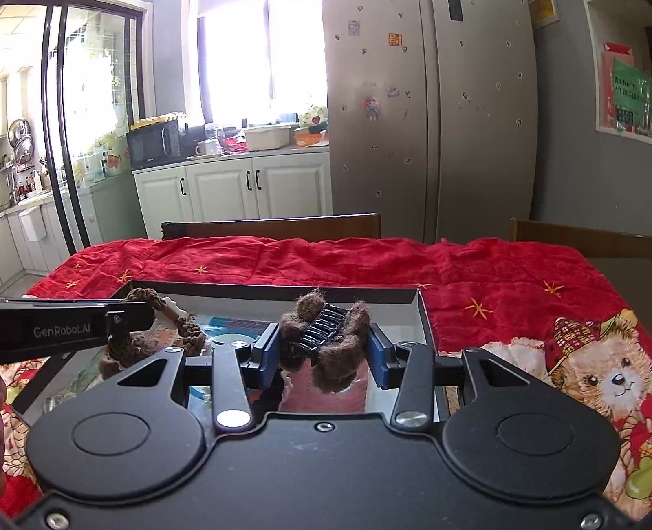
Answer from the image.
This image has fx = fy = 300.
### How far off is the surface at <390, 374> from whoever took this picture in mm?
96 mm.

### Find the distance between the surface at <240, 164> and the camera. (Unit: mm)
1606 mm.

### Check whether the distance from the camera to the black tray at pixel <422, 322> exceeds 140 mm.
Yes.

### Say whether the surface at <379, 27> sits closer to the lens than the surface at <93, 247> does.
No.

